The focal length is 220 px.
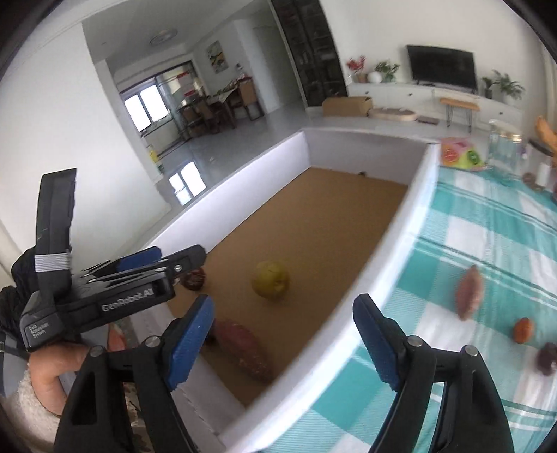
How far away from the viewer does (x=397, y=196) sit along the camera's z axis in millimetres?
329

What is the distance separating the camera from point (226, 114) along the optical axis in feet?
12.145

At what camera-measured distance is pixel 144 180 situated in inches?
63.43

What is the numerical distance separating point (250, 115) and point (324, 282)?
13.840 feet

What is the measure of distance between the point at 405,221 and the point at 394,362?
0.134m

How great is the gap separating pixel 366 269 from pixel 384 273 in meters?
0.014

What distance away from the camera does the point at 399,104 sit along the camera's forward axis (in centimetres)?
208.8

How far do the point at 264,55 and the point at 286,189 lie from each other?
436.0 cm

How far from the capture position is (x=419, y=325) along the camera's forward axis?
0.582ft

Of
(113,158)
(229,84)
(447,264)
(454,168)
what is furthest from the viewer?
(229,84)

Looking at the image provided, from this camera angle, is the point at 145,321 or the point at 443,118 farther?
the point at 443,118

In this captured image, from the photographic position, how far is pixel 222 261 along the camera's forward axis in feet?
1.099

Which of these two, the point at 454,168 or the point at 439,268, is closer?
the point at 439,268

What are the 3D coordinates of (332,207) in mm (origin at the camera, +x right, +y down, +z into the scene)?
(90, -32, 354)

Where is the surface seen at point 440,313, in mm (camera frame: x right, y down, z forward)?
(179, 92, 175)

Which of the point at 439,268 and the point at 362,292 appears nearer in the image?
the point at 362,292

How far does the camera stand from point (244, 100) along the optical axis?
142.09 inches

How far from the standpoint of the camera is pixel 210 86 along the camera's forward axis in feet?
13.947

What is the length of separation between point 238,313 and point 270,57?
467.2 centimetres

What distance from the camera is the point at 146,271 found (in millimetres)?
112

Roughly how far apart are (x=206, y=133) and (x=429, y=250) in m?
4.895

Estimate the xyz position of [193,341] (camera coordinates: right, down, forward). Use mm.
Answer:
(-37, 48, 78)

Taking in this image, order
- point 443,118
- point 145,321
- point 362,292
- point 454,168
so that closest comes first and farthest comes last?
point 362,292 < point 145,321 < point 454,168 < point 443,118
